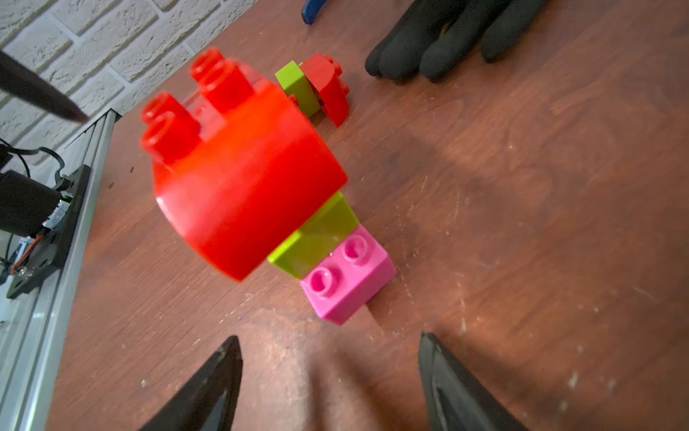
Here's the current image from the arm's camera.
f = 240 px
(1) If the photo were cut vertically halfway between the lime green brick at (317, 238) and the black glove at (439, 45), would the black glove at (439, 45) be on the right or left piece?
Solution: right
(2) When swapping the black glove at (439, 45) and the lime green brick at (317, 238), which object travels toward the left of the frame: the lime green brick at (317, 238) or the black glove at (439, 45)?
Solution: the black glove
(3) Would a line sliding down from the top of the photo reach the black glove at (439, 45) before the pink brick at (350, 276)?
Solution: yes
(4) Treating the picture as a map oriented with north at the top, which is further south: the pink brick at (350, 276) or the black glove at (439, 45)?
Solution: the pink brick
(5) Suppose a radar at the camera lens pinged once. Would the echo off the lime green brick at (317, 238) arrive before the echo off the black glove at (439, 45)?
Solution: yes
